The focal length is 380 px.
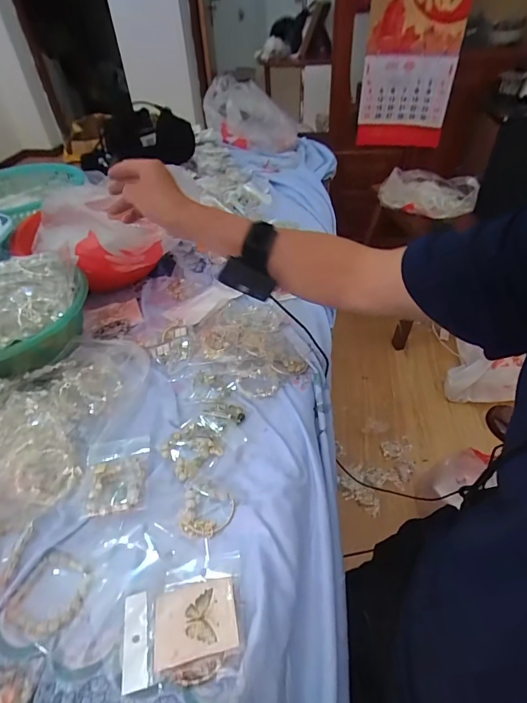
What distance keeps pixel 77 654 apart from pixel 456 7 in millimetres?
2037

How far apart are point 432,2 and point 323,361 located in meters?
1.644

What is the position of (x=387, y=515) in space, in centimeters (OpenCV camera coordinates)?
(34.5, 45.8, 107.4)

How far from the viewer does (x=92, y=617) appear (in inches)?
13.28

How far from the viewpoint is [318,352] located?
0.566 meters

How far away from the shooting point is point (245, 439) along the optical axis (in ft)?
1.505

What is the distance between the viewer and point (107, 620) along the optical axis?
0.334 metres

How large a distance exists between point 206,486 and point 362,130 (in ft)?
6.104

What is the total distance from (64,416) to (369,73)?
6.013 feet

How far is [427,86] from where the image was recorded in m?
1.614

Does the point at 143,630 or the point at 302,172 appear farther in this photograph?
the point at 302,172

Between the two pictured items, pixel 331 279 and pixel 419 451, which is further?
pixel 419 451

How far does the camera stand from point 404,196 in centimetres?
142.1

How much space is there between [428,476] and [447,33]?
5.572 feet

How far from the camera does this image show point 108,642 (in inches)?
12.76

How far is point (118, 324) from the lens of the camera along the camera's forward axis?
2.123ft

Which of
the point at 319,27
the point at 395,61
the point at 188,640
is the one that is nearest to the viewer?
the point at 188,640

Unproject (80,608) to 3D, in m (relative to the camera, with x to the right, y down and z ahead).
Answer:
(-0.163, 0.229, 0.343)

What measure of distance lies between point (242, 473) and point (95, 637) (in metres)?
0.191

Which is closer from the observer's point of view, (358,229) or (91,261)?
(91,261)

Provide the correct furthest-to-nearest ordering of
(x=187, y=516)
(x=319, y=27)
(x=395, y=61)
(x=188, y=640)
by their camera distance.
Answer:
(x=319, y=27)
(x=395, y=61)
(x=187, y=516)
(x=188, y=640)

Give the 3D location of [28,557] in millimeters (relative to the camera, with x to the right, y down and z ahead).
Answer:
(-229, 201, 375)

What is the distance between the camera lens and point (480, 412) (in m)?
1.234
